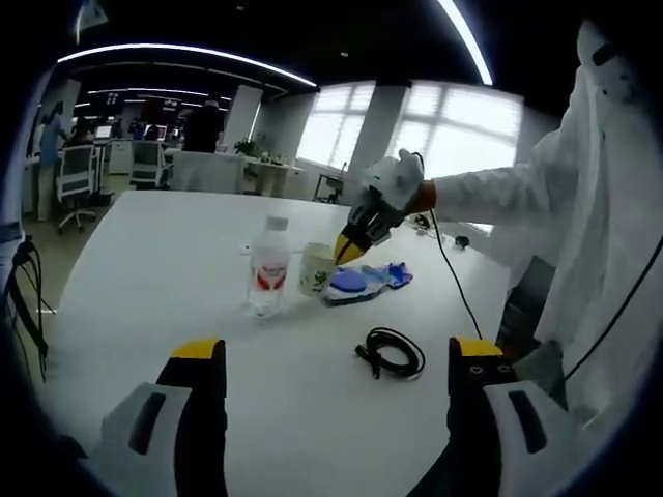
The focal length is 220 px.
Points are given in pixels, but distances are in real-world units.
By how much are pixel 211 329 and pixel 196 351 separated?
9.78 inches

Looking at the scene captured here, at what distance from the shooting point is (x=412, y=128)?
258.8 centimetres

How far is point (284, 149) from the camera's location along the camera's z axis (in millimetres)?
4871

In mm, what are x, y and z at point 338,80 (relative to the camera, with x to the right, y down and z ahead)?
(18, -3359, 3478)

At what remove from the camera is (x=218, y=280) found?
15.37 inches

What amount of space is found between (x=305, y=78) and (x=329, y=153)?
6.115 ft

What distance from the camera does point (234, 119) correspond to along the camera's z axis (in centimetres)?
455.6

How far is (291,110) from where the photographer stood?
4674 millimetres

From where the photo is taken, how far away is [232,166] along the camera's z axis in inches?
44.46

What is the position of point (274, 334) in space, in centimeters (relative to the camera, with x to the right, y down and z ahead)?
(-10.1, 14.1, 31.8)

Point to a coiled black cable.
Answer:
(391,354)

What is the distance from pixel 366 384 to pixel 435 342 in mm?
217

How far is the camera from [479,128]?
1.921 meters

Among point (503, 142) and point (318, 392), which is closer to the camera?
point (318, 392)

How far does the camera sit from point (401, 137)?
273.6 centimetres

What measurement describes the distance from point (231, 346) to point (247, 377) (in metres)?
0.057

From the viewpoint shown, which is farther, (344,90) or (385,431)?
(344,90)

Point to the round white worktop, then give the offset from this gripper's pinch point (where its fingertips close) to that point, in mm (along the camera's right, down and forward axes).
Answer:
(155, 268), offset (-372, -5, 209)

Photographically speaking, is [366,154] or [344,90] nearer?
[366,154]
